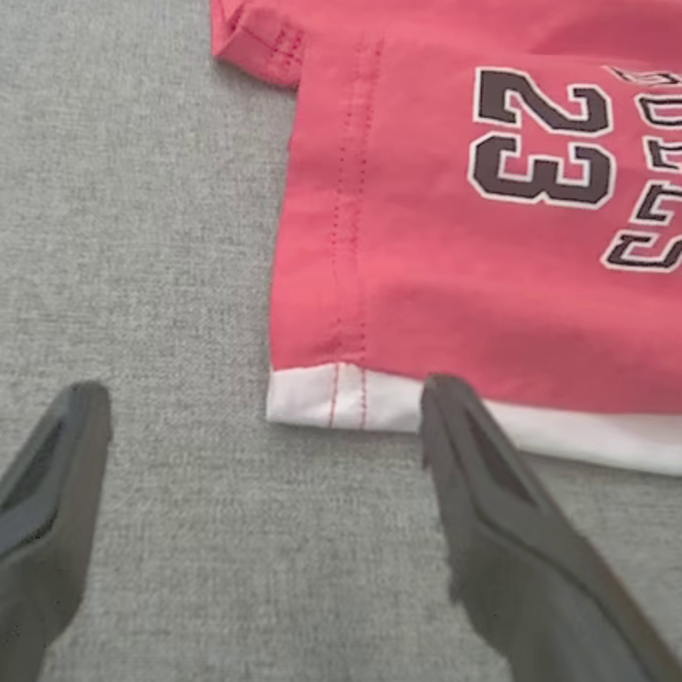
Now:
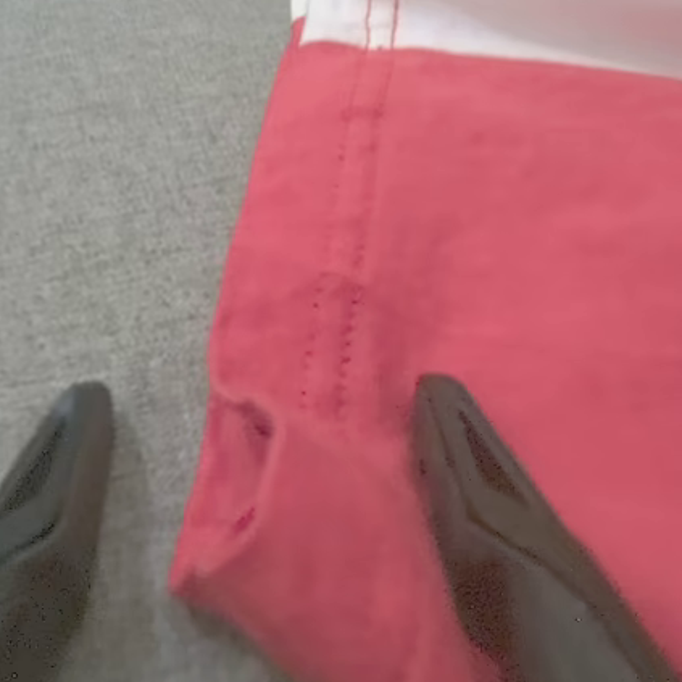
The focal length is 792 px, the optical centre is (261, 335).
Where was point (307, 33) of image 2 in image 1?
out of view
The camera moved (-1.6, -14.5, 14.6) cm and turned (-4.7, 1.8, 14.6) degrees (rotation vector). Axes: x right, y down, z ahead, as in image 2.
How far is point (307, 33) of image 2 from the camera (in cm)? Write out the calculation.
Same point in image 1: out of view, so can't triangulate
Estimated depth ~ 14.9 cm
